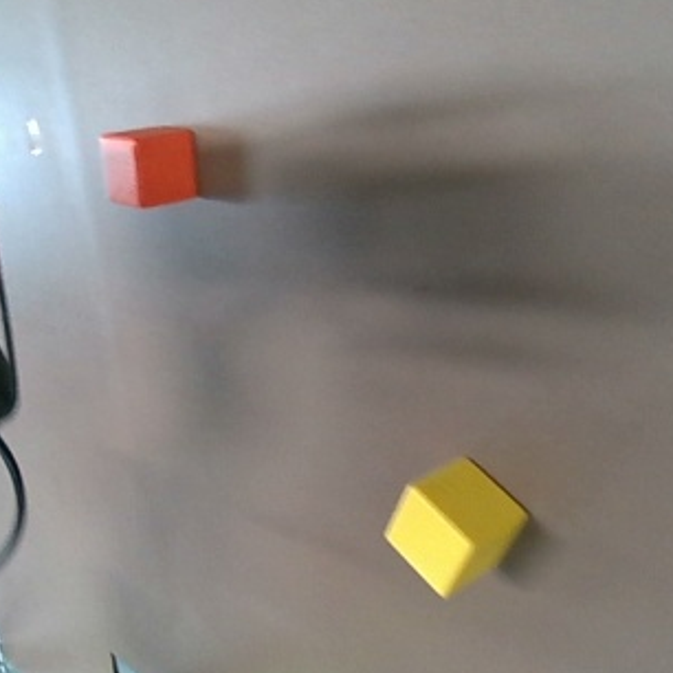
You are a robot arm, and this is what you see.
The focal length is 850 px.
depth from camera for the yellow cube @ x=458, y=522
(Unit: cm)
45.0 cm
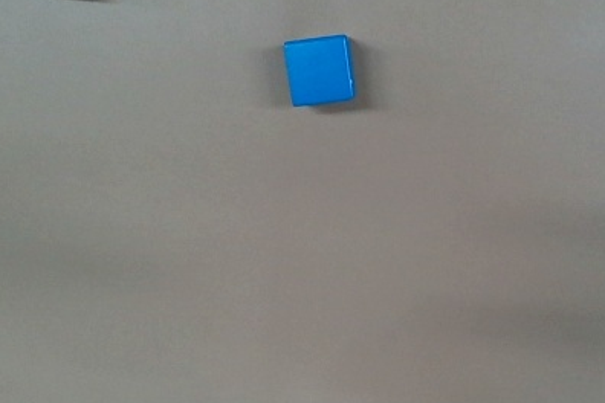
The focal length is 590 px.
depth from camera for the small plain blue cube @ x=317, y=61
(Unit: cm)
46.0 cm
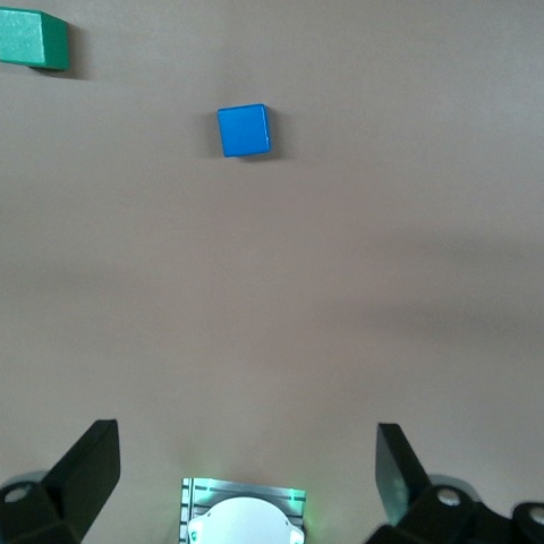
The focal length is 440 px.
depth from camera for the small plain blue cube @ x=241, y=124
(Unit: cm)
46.0 cm
